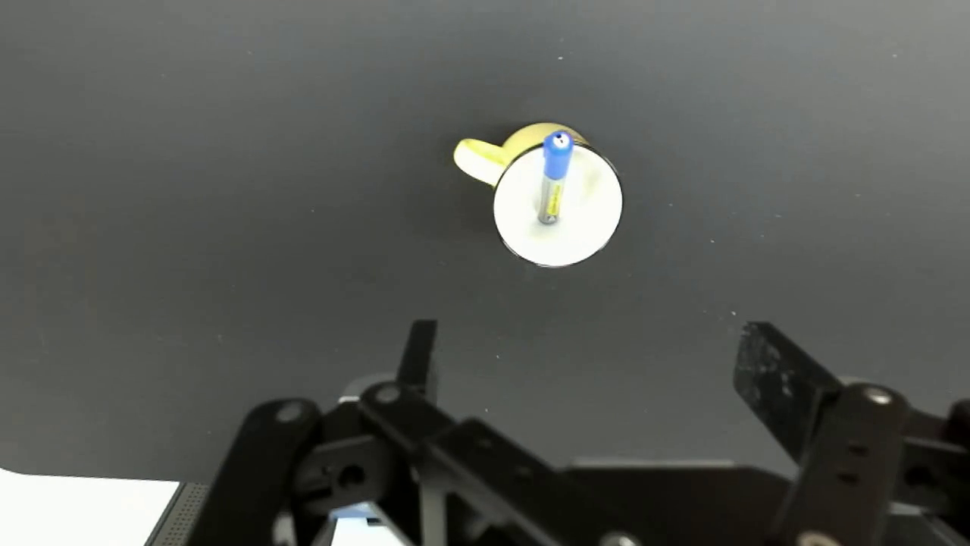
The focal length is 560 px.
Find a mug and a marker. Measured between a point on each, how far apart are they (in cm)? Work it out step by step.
Mug: pixel (592, 205), depth ≈ 40.3 cm
Marker: pixel (555, 179), depth ≈ 38.9 cm
Gap in the image plane ≈ 3.3 cm
Depth gap = 40.3 − 38.9 = 1.4 cm
Distance = √(gap in the image plane² + depth gap²) = √(3.3² + 1.4²) = 3.6 cm
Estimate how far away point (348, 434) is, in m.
0.111
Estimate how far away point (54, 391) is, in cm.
56.2
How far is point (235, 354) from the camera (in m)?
0.549
